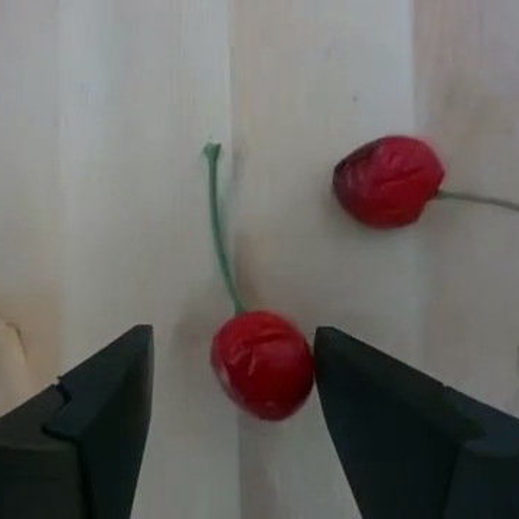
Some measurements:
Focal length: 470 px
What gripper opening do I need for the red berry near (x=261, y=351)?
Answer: 2.3 centimeters
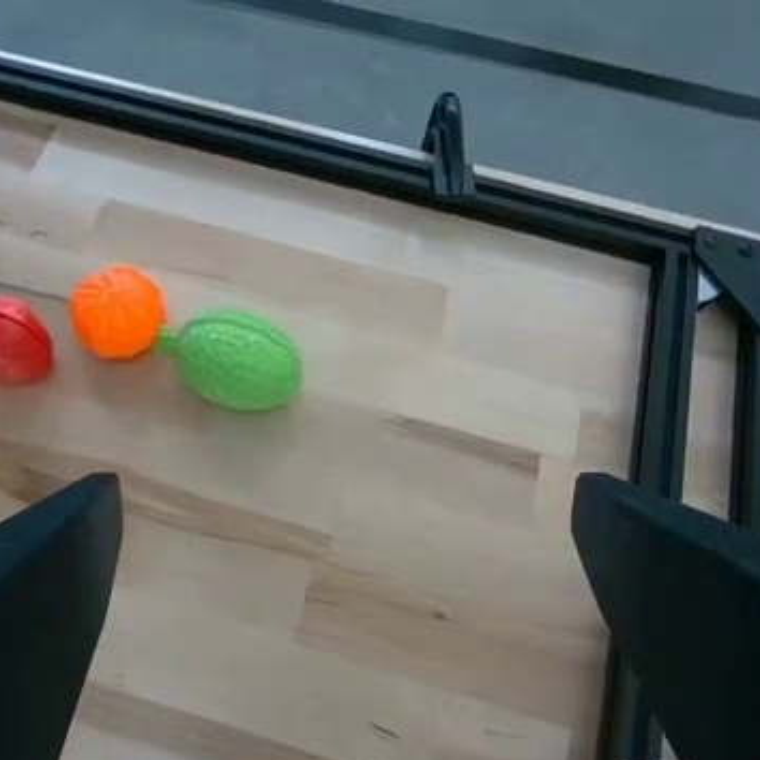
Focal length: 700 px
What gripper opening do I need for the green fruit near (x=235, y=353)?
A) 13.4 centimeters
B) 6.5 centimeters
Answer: B
